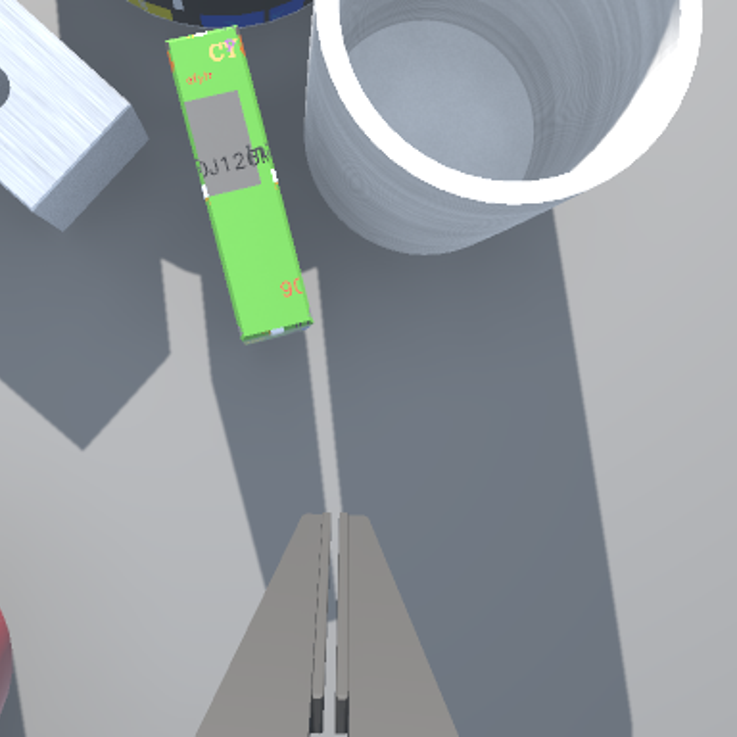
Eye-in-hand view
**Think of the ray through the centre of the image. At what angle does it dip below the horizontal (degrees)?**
83

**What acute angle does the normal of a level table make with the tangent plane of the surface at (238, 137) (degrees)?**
90

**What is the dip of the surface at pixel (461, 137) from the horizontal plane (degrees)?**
0

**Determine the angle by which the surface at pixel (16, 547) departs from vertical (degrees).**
90

